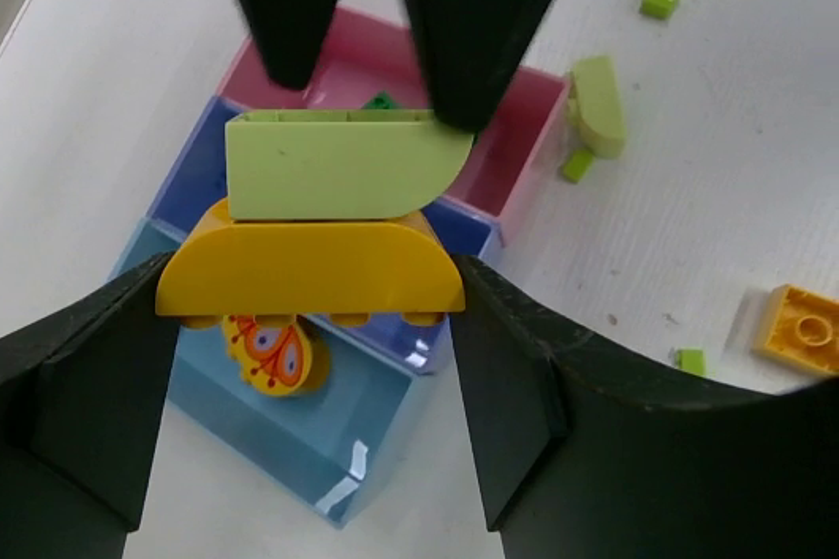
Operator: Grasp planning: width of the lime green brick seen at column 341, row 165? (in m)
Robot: 0.022 metres
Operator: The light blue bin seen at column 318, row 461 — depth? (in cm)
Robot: 32.5 centimetres
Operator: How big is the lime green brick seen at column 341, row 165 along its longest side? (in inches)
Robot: 1.8 inches
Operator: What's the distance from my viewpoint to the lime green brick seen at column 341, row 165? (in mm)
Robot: 119 millimetres
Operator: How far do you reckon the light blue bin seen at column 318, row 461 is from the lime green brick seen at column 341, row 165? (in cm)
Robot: 25.2 centimetres
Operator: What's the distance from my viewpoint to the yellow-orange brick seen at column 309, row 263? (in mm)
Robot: 124 millimetres
